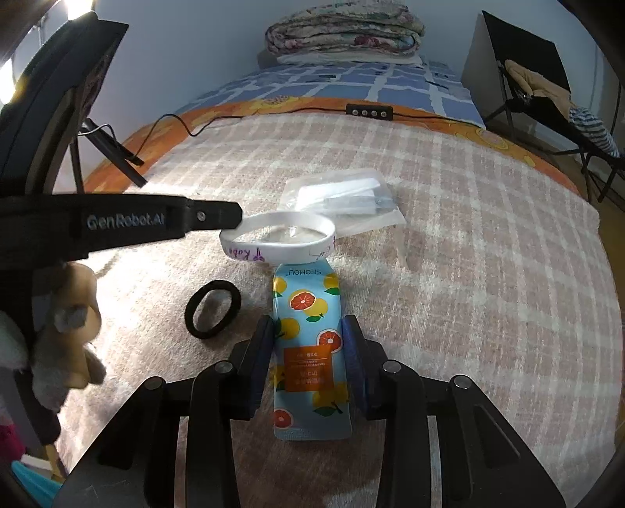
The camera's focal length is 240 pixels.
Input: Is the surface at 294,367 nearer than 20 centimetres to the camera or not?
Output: yes
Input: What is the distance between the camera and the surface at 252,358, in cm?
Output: 8.1
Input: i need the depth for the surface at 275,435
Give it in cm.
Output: 9.2
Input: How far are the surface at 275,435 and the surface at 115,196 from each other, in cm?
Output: 12.4
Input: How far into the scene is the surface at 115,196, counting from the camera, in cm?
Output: 6.7
